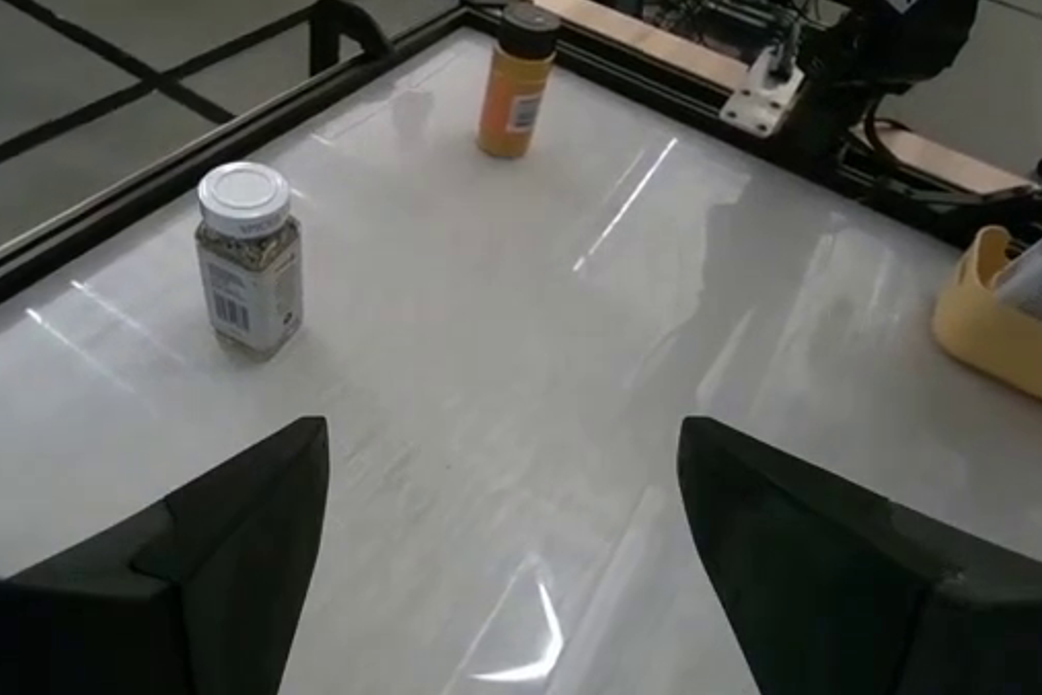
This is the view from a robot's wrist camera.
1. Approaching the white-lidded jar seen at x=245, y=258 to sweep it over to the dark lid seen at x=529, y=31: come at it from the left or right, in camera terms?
left
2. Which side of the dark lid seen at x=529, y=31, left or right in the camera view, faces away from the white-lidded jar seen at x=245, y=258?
right
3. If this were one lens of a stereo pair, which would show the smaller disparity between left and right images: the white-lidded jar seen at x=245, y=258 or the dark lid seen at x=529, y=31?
the dark lid
